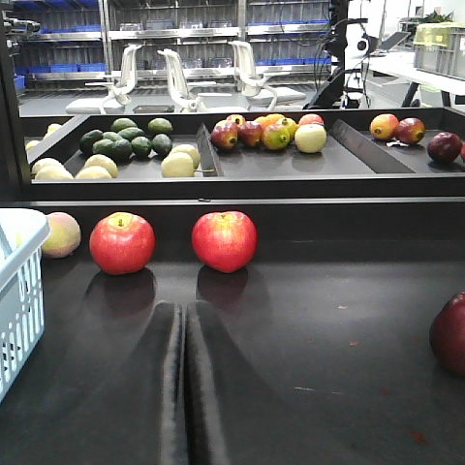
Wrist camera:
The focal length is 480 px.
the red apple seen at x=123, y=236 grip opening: 0.10 metres
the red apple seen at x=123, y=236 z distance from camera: 0.70 metres
